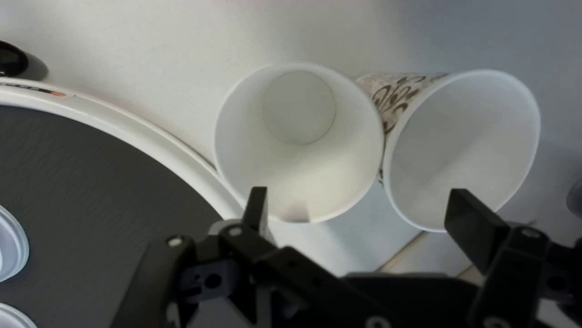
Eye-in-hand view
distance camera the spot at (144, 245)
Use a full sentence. The estimated depth of the spot at (144, 245) from the camera is 30.0 cm.
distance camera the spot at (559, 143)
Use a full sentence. The estimated depth of the spot at (559, 143) from the camera is 29.2 cm.
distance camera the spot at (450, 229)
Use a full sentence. The estimated depth of the spot at (450, 229) from the camera is 15.6 cm.
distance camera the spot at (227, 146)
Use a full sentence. The estimated depth of the spot at (227, 146) from the camera is 18.5 cm.
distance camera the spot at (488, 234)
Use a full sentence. The estimated depth of the spot at (488, 234) from the camera is 12.6 cm.
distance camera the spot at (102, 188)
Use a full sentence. The estimated depth of the spot at (102, 188) from the camera is 28.0 cm.
